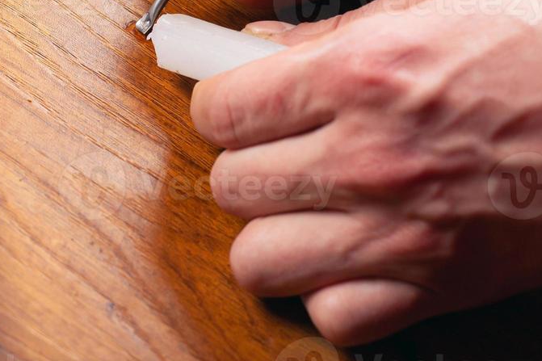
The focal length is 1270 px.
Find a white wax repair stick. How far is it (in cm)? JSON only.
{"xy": [205, 46], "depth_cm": 38.5}
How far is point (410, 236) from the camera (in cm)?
34.9
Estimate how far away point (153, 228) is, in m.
0.37
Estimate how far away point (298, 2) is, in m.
0.42
